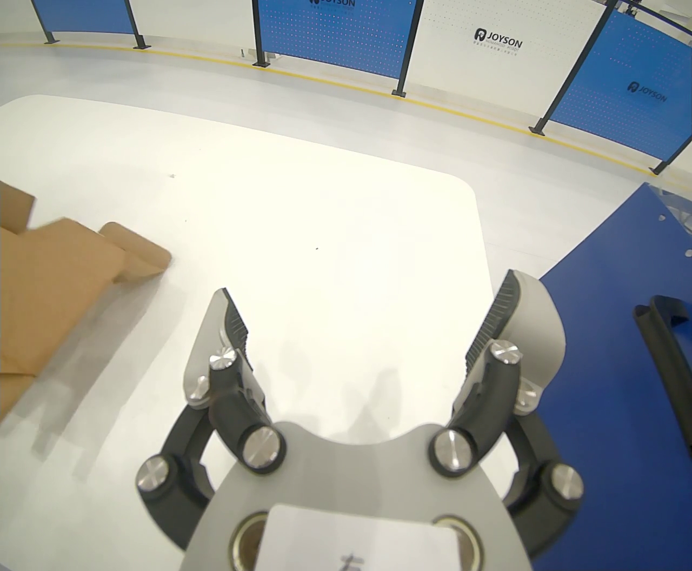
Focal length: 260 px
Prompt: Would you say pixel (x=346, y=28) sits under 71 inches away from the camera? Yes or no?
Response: no

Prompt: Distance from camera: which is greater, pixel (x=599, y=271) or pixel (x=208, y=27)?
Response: pixel (x=208, y=27)

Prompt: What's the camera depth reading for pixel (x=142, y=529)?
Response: 6.1 inches

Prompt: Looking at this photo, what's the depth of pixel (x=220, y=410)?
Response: 2.8 inches

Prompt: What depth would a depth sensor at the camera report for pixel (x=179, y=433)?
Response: 2.9 inches

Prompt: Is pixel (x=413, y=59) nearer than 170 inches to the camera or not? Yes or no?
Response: yes

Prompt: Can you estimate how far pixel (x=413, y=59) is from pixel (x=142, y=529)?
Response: 131.8 inches

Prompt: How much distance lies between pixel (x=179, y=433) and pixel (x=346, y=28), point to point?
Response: 135.0 inches

